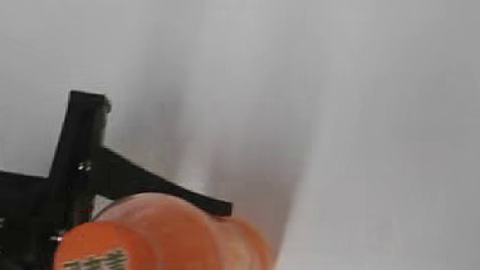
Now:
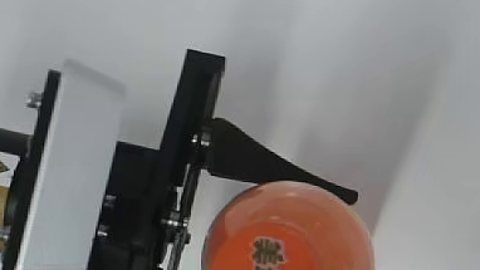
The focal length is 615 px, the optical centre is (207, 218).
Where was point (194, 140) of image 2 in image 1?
[80, 167]
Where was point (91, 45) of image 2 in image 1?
[16, 94]
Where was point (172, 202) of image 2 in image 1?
[65, 222]
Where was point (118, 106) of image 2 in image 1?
out of view
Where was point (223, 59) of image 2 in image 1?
[103, 97]
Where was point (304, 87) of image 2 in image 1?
[207, 117]
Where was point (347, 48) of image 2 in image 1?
[241, 80]
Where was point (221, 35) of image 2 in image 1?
[131, 77]
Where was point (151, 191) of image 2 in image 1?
[39, 213]
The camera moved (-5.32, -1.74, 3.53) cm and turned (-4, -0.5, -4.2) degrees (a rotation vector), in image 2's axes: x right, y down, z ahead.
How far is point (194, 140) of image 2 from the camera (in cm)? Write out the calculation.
In image 1: (80, 167)
Lens distortion: small
Corrected for the turn = (80, 167) rotated by (4, 0.5, 4.2) degrees = (90, 115)
Disparity in x = 90 - 194 = -104 px
Pixels from centre = 90 - 207 = -117 px
Depth = (focal length * move right - pixels from centre * move ahead) / disparity = (615 * (-5.32) - (-117) * 3.53) / (-104) = (-3271.8 - (-413.01)) / (-104) = -2858.79 / (-104) = 27.5 cm
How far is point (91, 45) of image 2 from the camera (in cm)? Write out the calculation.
In image 1: (16, 94)
Lens distortion: small
Corrected for the turn = (16, 94) rotated by (4, 0.5, 4.2) degrees = (30, 35)
Disparity in x = 30 - 91 = -61 px
Pixels from centre = 30 - 207 = -177 px
Depth = (focal length * move right - pixels from centre * move ahead) / disparity = (615 * (-5.32) - (-177) * 3.53) / (-61) = (-3271.8 - (-624.81)) / (-61) = -2646.99 / (-61) = 43.4 cm
